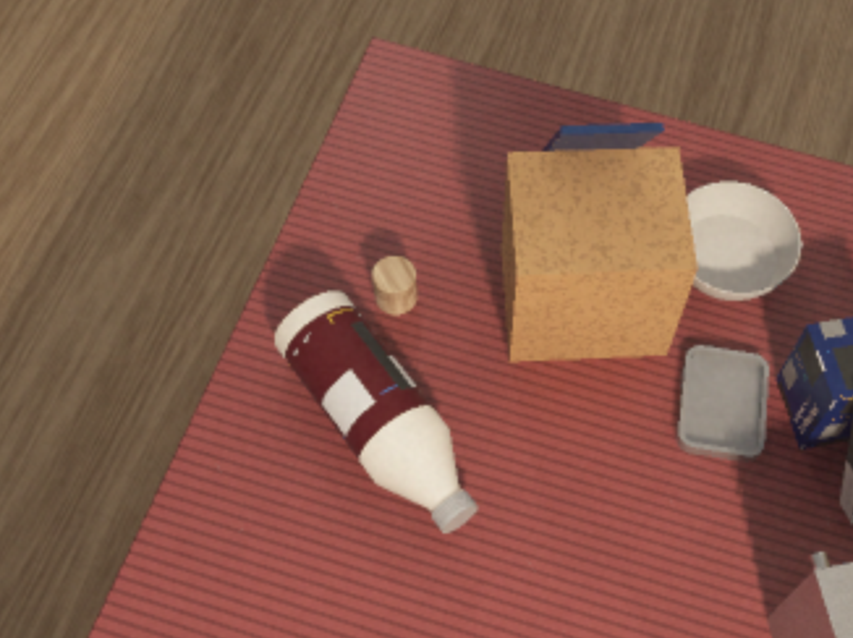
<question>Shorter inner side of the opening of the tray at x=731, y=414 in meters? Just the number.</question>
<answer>0.055</answer>
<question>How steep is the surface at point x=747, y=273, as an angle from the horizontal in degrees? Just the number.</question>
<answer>0</answer>
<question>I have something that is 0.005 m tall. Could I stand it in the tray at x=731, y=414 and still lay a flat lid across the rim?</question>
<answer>yes</answer>
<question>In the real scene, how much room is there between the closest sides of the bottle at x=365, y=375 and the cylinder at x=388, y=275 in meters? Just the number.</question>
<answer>0.023</answer>
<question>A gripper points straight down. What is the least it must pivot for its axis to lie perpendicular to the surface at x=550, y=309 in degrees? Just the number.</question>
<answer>90</answer>
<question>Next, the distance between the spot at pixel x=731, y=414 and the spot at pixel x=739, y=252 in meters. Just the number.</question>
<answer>0.141</answer>
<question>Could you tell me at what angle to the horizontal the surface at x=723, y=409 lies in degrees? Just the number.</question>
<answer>0</answer>
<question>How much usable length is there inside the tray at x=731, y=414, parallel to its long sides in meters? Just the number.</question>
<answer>0.076</answer>
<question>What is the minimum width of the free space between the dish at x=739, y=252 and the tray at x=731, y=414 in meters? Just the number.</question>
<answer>0.040</answer>
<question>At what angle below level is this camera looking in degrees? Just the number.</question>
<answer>62</answer>
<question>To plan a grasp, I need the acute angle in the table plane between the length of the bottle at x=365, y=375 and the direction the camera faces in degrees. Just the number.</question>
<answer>32</answer>
